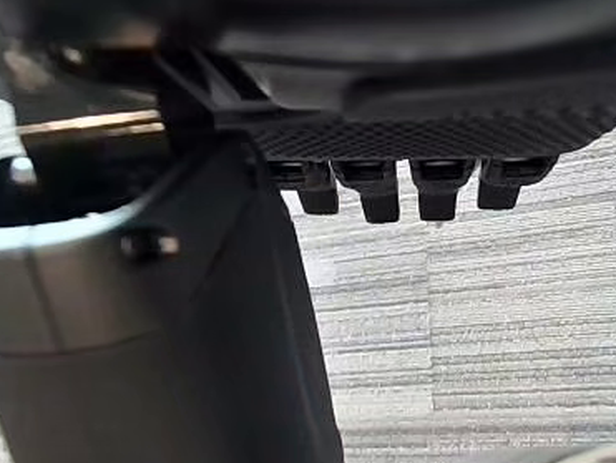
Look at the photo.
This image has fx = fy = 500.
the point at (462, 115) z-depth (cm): 6.1
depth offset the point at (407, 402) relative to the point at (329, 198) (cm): 43.9
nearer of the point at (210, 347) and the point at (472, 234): point at (210, 347)
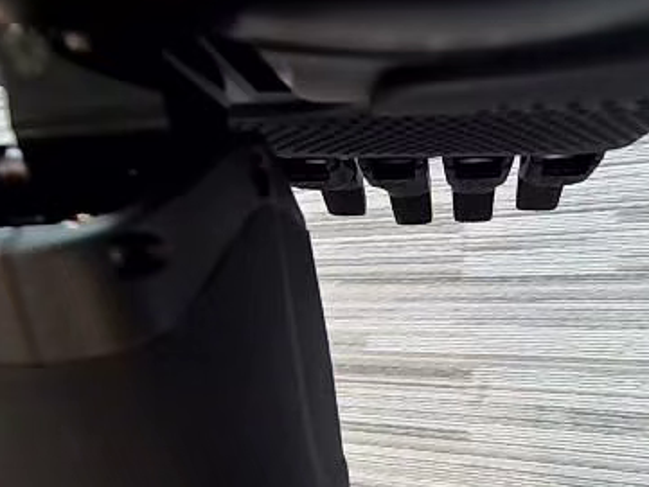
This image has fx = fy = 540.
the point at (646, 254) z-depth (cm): 55.2
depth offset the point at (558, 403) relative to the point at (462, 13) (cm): 49.6
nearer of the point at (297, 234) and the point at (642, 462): point at (297, 234)
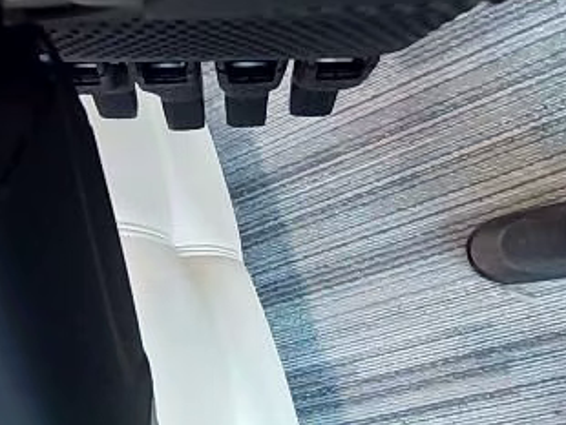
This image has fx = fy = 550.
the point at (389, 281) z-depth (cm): 63.5
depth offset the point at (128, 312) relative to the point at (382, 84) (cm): -57.1
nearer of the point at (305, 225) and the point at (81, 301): point at (81, 301)
